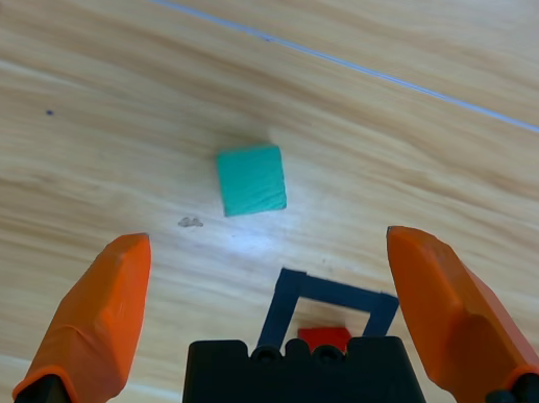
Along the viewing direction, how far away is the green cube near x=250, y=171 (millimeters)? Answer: The depth is 255 millimeters.
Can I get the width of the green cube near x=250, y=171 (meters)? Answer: About 0.038 meters, judging by the image.
